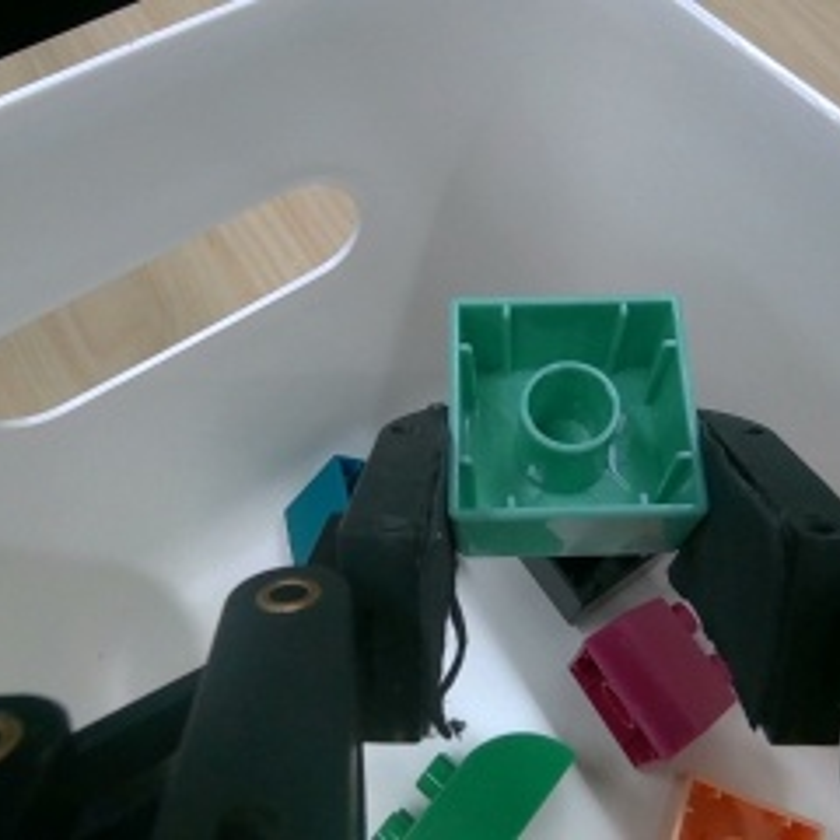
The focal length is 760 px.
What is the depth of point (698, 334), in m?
0.158
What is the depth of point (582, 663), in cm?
20.0
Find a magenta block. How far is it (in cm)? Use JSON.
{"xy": [656, 684], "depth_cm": 17.8}
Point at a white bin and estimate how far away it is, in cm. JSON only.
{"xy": [572, 148], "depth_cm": 15.2}
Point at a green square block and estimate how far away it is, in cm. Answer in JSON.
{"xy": [572, 481], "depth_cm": 9.7}
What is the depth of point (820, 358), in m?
0.133
